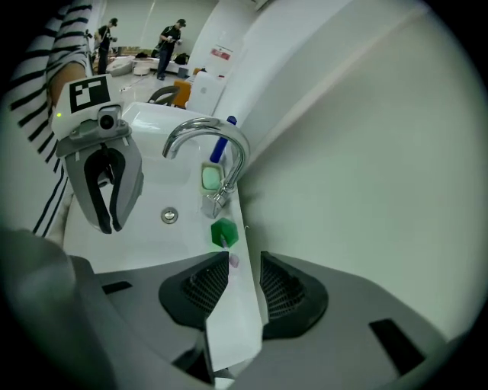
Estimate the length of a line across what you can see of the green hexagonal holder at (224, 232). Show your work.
Physical size ≈ 5.9 cm
Edge pixels: (211, 234), (237, 232)
Size in the image = √((237 - 211)² + (234 - 232)²) = 26 px
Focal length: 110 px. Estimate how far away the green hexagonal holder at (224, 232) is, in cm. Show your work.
Distance from the camera = focal length × physical size / size in the image = 110 × 5.9 / 26 = 25.0 cm
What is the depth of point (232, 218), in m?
0.335
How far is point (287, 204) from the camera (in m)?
0.362
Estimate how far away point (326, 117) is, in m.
0.257
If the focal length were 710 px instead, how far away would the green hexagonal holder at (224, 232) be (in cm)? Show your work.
Distance from the camera = focal length × physical size / size in the image = 710 × 5.9 / 26 = 161.1 cm
